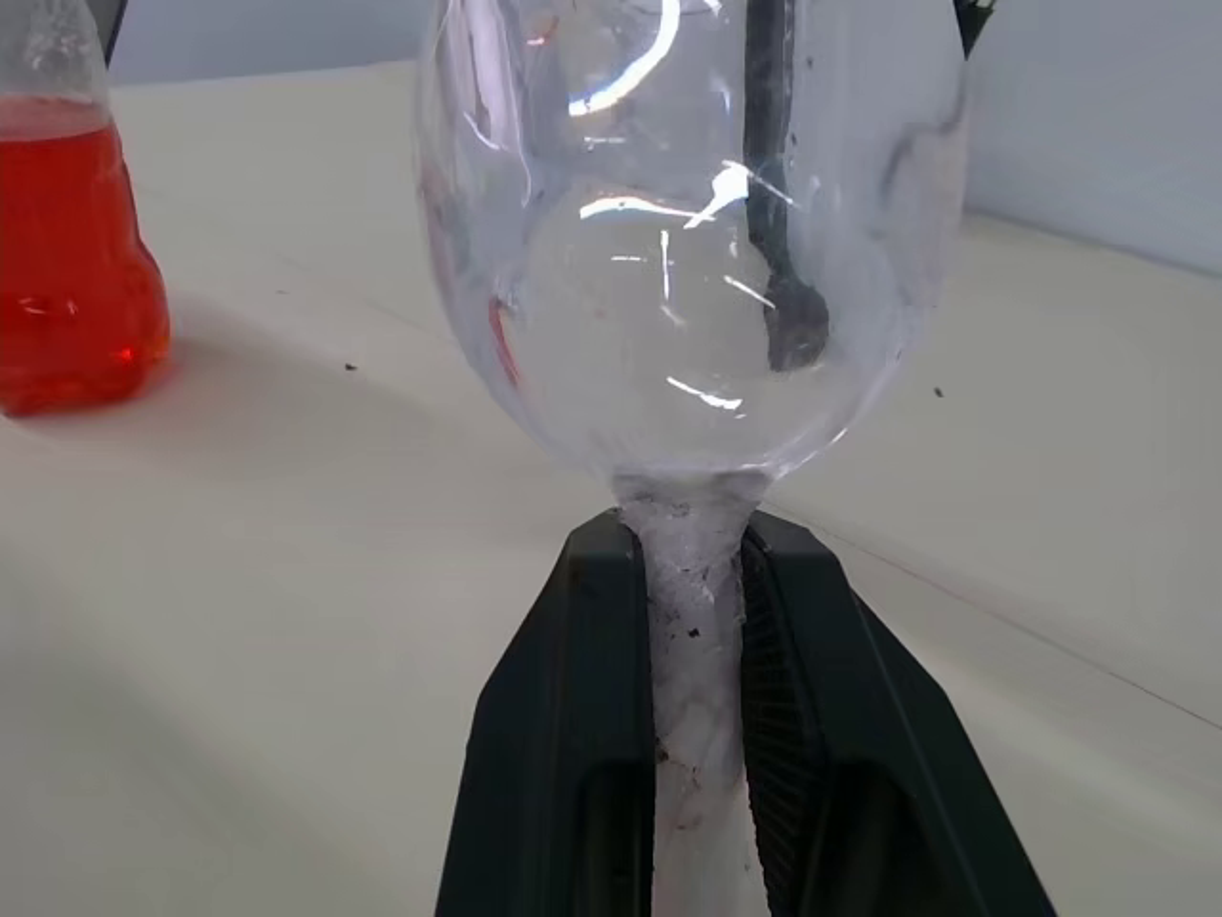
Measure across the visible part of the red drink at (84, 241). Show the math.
Real size ~ 8.5 cm
Edges: (84, 106), (84, 404)
Size in pixels = 404 - 106 = 298 px
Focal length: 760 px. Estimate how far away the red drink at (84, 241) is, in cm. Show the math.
Depth = focal length * real size / size in pixels = 760 * 8.5 / 298 = 21.7 cm
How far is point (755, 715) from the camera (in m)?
0.073
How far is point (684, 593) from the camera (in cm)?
8.1
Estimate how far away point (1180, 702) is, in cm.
18.2
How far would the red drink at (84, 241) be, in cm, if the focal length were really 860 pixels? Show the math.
Depth = focal length * real size / size in pixels = 860 * 8.5 / 298 = 24.5 cm
